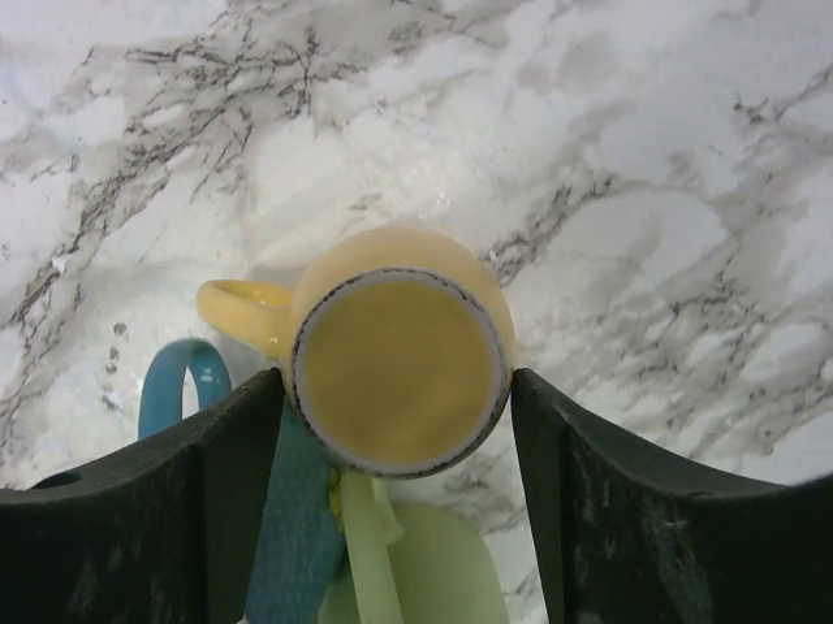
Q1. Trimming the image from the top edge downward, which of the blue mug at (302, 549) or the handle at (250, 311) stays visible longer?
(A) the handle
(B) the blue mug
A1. (B) the blue mug

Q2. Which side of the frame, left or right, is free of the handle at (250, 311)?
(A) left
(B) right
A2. (B) right

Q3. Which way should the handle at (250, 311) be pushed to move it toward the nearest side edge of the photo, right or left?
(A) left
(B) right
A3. (A) left

